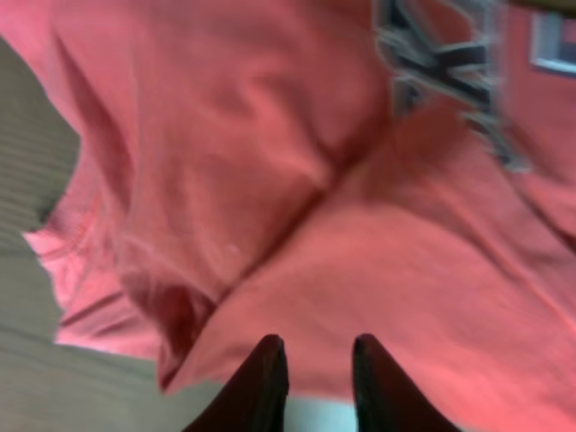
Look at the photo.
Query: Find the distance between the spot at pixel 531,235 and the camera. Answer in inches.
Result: 5.8 in
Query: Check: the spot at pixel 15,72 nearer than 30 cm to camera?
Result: yes
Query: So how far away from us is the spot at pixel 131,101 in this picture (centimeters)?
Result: 17.1 cm
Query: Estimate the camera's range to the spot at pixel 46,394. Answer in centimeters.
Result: 27.9 cm
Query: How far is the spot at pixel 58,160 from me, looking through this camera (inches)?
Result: 7.6 in
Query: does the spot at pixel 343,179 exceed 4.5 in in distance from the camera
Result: yes
